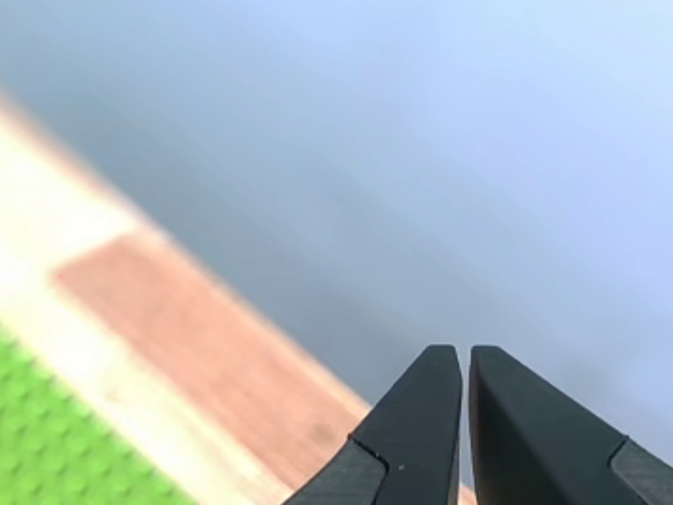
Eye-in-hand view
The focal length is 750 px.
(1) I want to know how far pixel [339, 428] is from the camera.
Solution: 20.3 in.
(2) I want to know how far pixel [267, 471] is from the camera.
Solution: 18.6 in.
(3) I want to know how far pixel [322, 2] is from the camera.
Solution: 39.9 in.
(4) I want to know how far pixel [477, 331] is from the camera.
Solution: 42.7 in.
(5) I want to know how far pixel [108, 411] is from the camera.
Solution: 18.2 in.
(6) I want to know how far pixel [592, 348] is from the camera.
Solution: 38.9 in.
